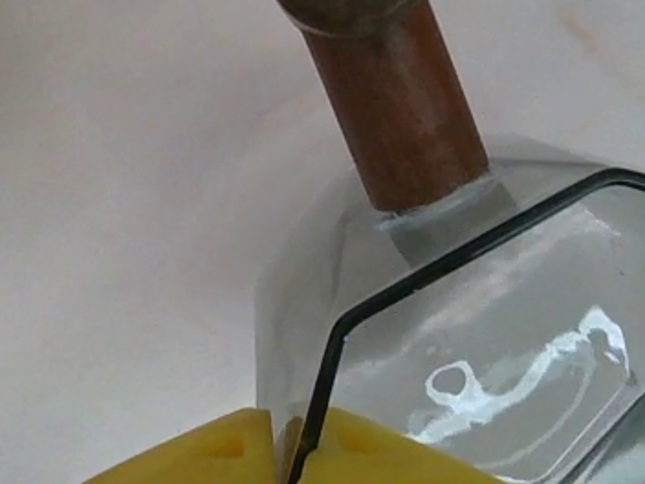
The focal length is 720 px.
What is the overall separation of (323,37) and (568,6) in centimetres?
16.7

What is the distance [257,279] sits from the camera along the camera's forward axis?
0.722 ft

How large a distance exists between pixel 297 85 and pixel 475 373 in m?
0.103

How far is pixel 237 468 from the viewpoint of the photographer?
0.251 feet

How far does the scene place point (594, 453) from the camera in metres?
0.244

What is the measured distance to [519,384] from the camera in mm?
233

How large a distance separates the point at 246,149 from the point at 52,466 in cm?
11.1

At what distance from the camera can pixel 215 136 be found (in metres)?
0.211

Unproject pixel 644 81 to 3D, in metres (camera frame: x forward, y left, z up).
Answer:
(0.236, -0.104, 0.052)

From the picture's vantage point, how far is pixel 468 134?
0.095 m

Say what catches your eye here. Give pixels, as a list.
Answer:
- clear grey pitcher (552, 345)

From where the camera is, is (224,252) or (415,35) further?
(224,252)

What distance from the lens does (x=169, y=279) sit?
215 millimetres

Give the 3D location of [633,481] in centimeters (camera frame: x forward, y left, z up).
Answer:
(25.0, -10.2, -7.8)

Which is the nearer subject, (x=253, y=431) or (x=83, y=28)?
(x=253, y=431)

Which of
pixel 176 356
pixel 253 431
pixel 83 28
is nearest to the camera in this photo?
pixel 253 431

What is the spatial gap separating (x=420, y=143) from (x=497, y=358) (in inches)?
5.93

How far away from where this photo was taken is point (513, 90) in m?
0.228
